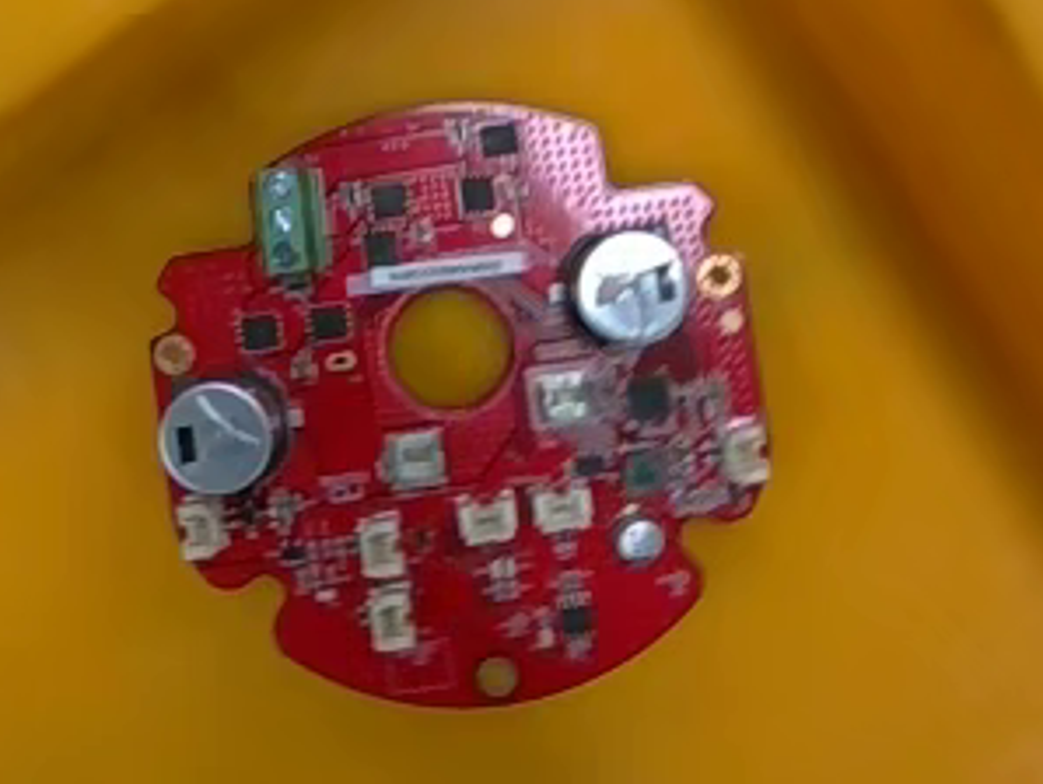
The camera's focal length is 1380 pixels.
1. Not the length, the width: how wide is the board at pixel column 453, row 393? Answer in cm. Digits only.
9.0
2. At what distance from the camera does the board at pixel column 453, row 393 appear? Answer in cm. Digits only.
21.3
